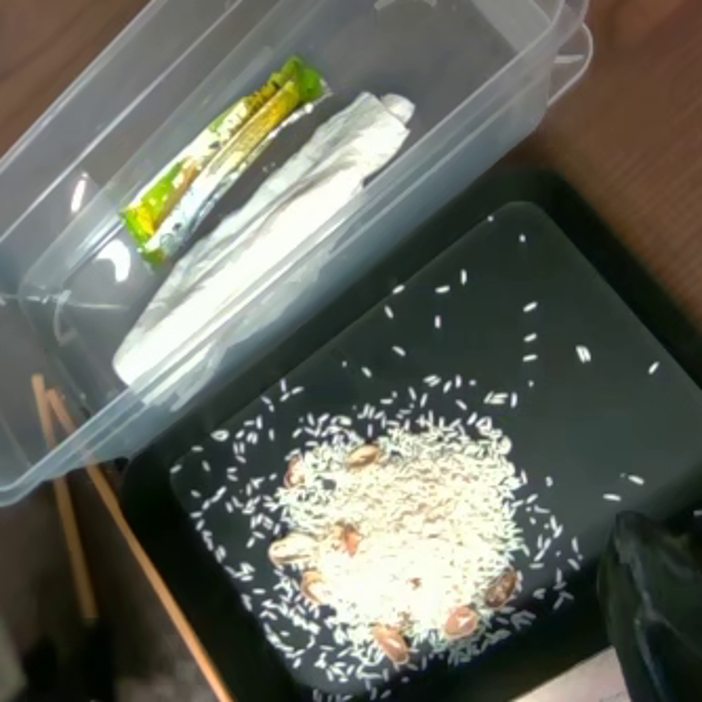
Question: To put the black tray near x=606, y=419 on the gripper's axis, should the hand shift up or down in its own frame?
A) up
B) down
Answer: B)

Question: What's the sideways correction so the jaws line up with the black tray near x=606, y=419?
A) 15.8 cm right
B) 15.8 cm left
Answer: A)

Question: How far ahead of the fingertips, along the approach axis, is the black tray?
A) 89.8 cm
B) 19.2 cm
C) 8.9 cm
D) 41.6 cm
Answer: B)

